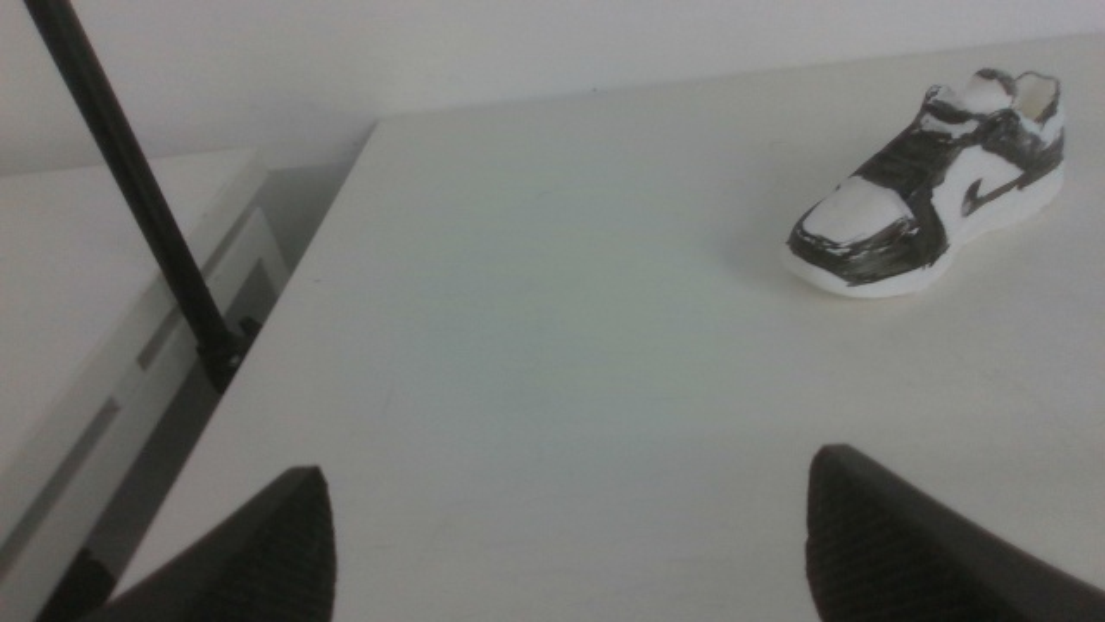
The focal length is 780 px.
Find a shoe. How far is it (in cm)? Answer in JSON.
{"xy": [928, 187], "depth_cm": 34.9}
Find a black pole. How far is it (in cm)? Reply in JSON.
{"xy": [140, 190], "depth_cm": 42.6}
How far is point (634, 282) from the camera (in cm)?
40.6
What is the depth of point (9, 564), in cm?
34.8
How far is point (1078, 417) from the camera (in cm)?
29.1
